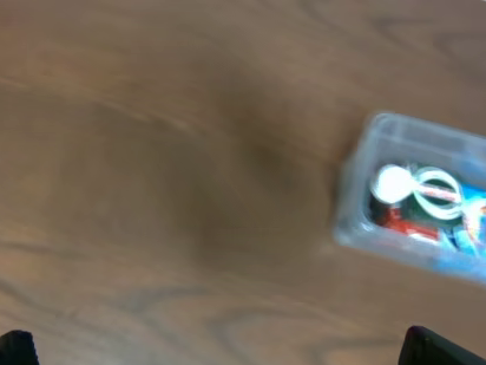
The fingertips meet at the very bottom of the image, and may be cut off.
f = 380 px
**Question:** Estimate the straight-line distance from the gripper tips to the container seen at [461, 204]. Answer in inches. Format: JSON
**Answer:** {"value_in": 16.1}

